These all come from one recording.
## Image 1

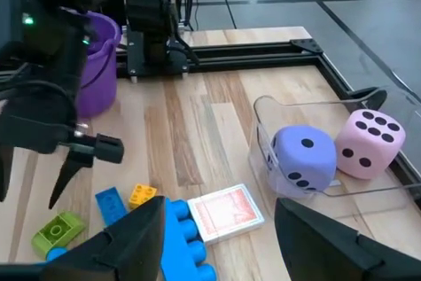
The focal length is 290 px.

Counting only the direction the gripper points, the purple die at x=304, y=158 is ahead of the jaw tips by 0.261 metres.
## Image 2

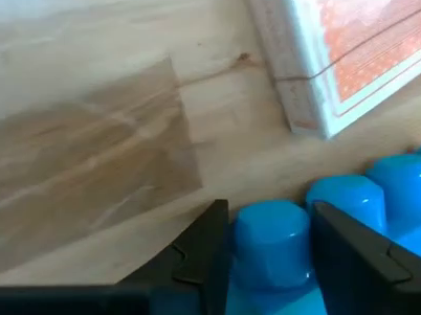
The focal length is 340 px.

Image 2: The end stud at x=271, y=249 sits 0.018 metres from the gripper's fingertips.
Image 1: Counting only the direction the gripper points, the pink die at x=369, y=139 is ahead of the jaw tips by 0.300 metres.
